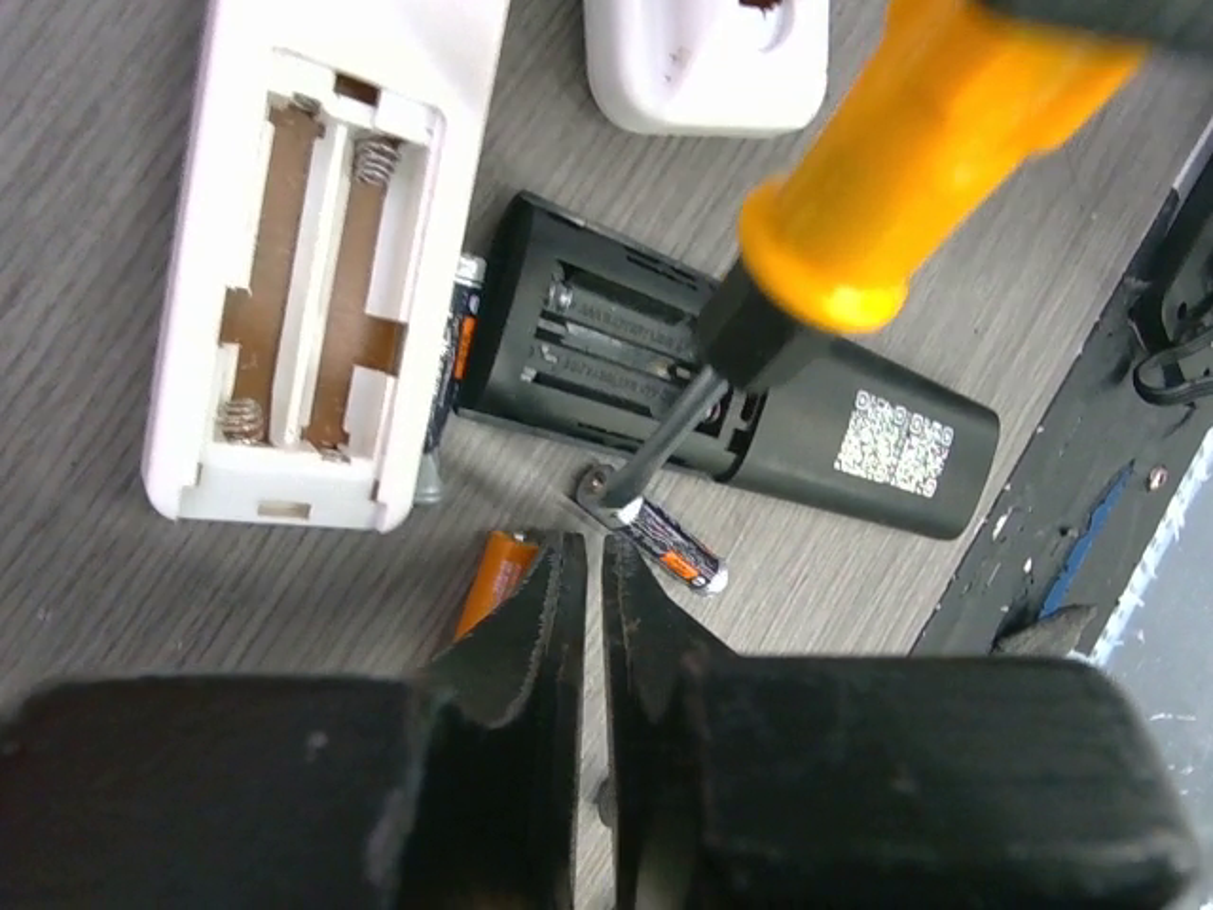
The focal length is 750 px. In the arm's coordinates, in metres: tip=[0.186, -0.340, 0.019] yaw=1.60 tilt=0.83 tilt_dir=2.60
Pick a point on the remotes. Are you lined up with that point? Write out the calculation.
Remotes: at (518, 338)
Spot straight below the gripper: (577, 541)
Offset right in the picture ≈ -0.019 m
Offset up in the picture ≈ 0.043 m
Picture right, in the arm's axes = (cos(yaw), sin(yaw)) = (cos(1.60), sin(1.60)) = (-0.029, 1.000)
Picture up, in the arm's axes = (-sin(yaw), cos(yaw)) = (-1.000, -0.029)
Move = offset right · picture right + offset up · picture up = -0.019 · (-0.029, 1.000) + 0.043 · (-1.000, -0.029) = (-0.042, -0.020) m
Target = tip + move = (0.186, -0.340) + (-0.042, -0.020) = (0.144, -0.360) m
Distance to move = √((-0.042)² + (-0.020)²) = 0.047 m
Lined up (within 0.02 m)? 0.047 ≥ 0.02, so no
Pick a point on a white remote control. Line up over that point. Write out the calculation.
White remote control: at (285, 285)
Spot straight below the gripper: (577, 541)
Offset right in the picture ≈ -0.056 m
Offset up in the picture ≈ 0.052 m
Picture right, in the arm's axes = (cos(yaw), sin(yaw)) = (cos(1.60), sin(1.60)) = (-0.029, 1.000)
Picture up, in the arm's axes = (-sin(yaw), cos(yaw)) = (-1.000, -0.029)
Move = offset right · picture right + offset up · picture up = -0.056 · (-0.029, 1.000) + 0.052 · (-1.000, -0.029) = (-0.050, -0.058) m
Target = tip + move = (0.186, -0.340) + (-0.050, -0.058) = (0.136, -0.398) m
Distance to move = √((-0.050)² + (-0.058)²) = 0.077 m
Lined up to begin with (within 0.02 m)? 0.077 ≥ 0.02, so no
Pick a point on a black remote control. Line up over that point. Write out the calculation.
Black remote control: at (796, 427)
Spot straight below the gripper: (577, 541)
Offset right in the picture ≈ 0.047 m
Offset up in the picture ≈ 0.023 m
Picture right, in the arm's axes = (cos(yaw), sin(yaw)) = (cos(1.60), sin(1.60)) = (-0.029, 1.000)
Picture up, in the arm's axes = (-sin(yaw), cos(yaw)) = (-1.000, -0.029)
Move = offset right · picture right + offset up · picture up = 0.047 · (-0.029, 1.000) + 0.023 · (-1.000, -0.029) = (-0.024, 0.046) m
Target = tip + move = (0.186, -0.340) + (-0.024, 0.046) = (0.162, -0.294) m
Distance to move = √((-0.024)² + 0.046²) = 0.052 m
Lined up to begin with (within 0.02 m)? 0.052 ≥ 0.02, so no
